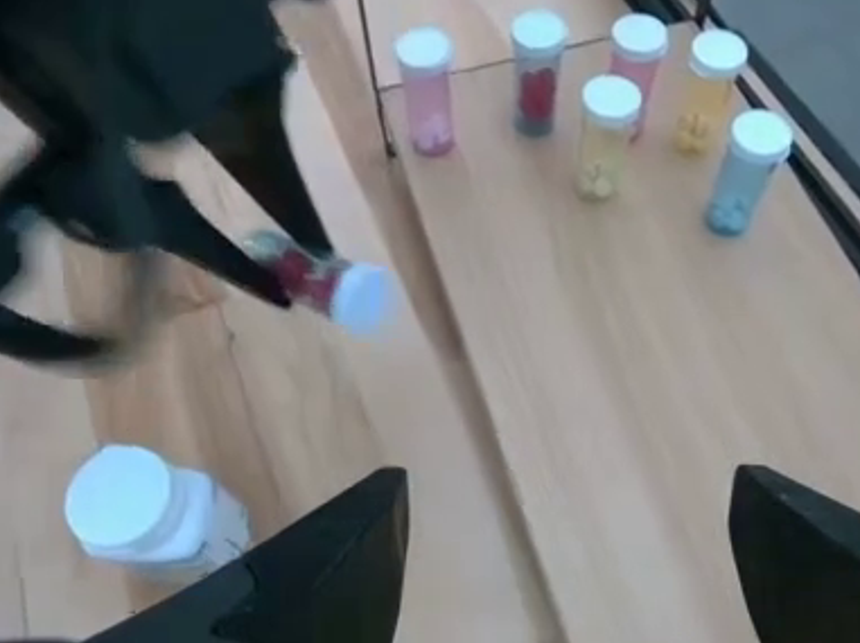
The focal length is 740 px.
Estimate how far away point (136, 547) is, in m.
0.273
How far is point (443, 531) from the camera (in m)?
0.351
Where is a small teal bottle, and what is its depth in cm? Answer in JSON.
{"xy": [759, 136], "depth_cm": 32.0}
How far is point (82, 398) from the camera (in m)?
0.380
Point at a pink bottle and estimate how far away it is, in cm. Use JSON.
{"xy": [423, 46], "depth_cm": 34.4}
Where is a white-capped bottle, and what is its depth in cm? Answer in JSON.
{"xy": [159, 520], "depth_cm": 27.1}
